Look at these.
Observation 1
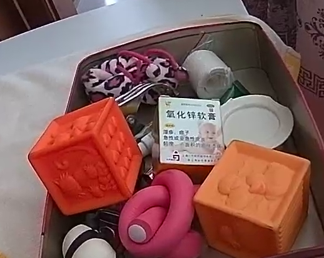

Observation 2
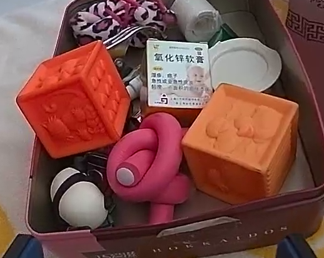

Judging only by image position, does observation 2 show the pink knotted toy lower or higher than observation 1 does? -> higher
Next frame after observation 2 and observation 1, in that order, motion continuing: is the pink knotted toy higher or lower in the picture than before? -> lower
